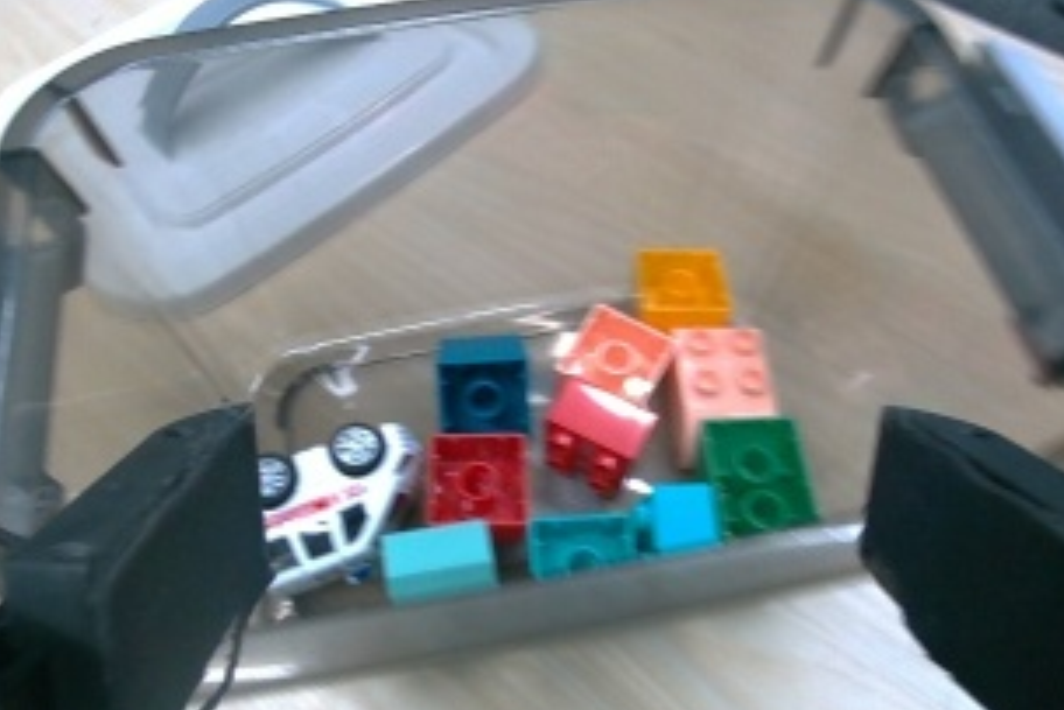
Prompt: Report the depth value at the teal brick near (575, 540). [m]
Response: About 0.238 metres.

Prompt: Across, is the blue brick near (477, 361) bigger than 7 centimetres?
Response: No

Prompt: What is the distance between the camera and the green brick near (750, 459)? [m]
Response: About 0.250 metres from the camera.

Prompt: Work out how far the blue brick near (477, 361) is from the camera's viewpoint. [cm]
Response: I'd say 25.9 centimetres.

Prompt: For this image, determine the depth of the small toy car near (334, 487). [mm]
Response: 227 millimetres, roughly.

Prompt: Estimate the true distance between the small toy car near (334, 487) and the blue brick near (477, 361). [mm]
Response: They're about 65 millimetres apart.

